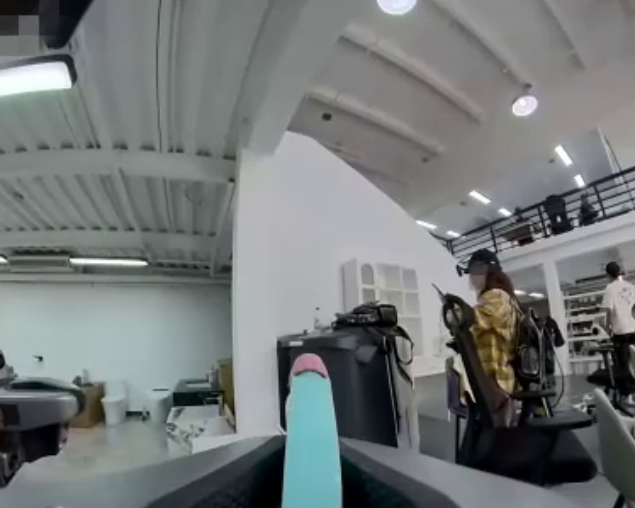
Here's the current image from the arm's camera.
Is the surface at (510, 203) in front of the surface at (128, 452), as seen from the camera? no
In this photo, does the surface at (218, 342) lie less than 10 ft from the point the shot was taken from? no
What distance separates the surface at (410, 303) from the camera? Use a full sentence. The distance between the lens and the surface at (410, 303) is 10.2 ft.
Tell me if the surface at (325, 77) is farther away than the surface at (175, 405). yes
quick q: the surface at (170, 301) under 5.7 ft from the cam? no
